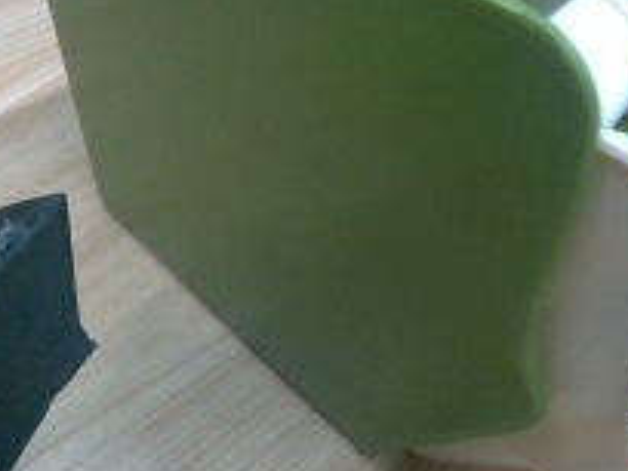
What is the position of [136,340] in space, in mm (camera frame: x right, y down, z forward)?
(-51, 30, 191)

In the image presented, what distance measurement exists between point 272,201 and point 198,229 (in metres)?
0.042

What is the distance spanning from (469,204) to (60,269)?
0.057m

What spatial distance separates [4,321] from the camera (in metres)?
0.076

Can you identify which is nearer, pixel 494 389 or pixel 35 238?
pixel 35 238

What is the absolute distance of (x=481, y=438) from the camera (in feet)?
0.426

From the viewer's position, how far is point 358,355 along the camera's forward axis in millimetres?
143

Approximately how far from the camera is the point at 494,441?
131 mm

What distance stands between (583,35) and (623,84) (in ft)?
0.044

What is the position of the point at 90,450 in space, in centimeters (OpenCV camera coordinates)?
(-5.7, 5.5, 17.0)

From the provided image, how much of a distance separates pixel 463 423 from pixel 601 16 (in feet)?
0.291

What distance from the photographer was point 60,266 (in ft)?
0.293

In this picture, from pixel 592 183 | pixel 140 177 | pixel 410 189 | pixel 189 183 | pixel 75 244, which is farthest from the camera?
pixel 75 244

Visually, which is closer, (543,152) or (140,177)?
(543,152)

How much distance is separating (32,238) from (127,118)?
9.1cm

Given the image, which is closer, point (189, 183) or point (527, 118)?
point (527, 118)

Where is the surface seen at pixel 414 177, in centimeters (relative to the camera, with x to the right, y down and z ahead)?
(1.5, -0.9, 10.0)

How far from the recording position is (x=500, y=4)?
0.074 m

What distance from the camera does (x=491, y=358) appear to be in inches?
4.32

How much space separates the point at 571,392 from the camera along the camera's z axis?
0.095 m

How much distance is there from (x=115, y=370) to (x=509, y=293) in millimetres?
124

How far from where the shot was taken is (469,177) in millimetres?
91

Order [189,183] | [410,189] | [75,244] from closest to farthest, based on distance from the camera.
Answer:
[410,189]
[189,183]
[75,244]
